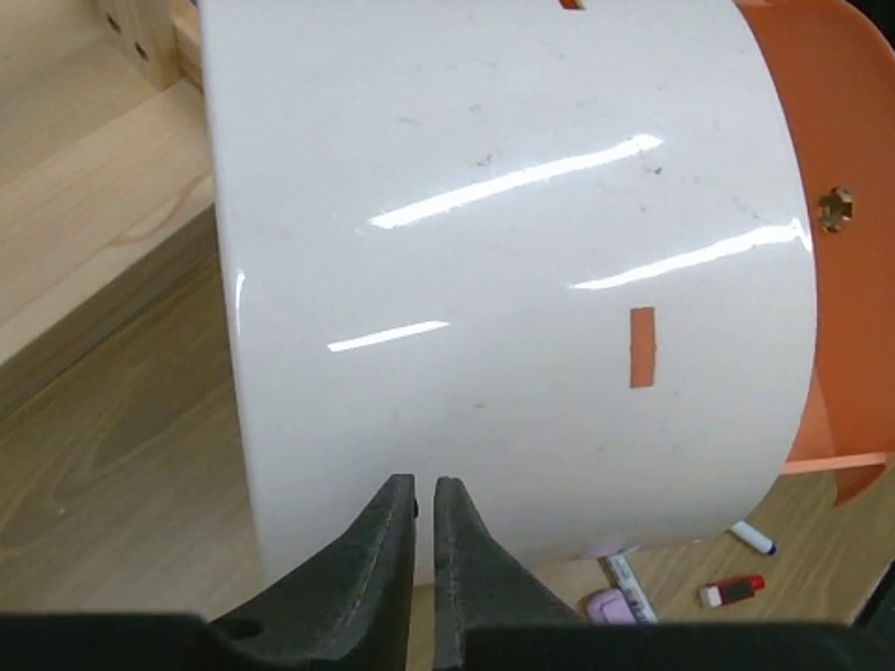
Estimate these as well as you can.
- Is the wooden tray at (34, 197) left or right of the gripper, and by how much? Reply in plain English.
- About 229 mm to the left.
- How far ahead along the tool axis is the wooden tray from the TCP? Reply in plain English.
- Close to 265 mm.
